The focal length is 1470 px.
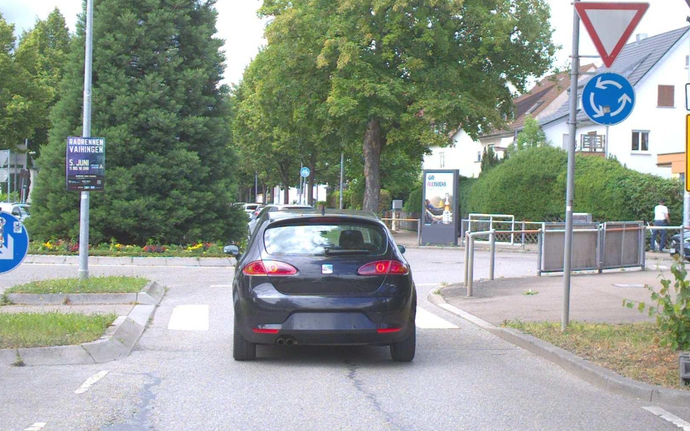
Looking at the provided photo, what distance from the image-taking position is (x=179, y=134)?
121ft

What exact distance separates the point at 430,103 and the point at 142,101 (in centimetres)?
2217

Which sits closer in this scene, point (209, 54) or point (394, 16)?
point (209, 54)

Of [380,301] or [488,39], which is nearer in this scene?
[380,301]

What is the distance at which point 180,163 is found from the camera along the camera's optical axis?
36.6 meters

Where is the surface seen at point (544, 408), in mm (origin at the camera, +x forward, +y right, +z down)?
(10817, 1474, 1420)

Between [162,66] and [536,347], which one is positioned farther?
[162,66]

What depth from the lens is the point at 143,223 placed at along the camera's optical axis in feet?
118

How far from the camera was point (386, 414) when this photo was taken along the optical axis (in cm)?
1055

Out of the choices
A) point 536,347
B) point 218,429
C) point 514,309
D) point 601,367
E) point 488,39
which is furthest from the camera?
point 488,39

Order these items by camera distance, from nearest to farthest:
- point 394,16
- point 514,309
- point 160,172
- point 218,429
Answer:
1. point 218,429
2. point 514,309
3. point 160,172
4. point 394,16

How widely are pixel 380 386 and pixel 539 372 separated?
6.07 feet

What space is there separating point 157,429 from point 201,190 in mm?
27053

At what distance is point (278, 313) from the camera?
1290 cm

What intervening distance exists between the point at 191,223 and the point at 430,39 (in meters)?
24.6

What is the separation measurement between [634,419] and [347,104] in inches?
1835

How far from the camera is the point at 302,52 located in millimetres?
59219

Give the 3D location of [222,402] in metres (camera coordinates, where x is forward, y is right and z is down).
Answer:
(10.96, -0.92, 1.39)

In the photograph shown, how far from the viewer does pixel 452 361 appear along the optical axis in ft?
46.1

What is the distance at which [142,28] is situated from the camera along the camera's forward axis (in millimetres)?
37242

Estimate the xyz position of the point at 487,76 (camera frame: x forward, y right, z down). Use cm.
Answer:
(6135, 598, -579)

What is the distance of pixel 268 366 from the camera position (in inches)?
528

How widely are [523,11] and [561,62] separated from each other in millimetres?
3636
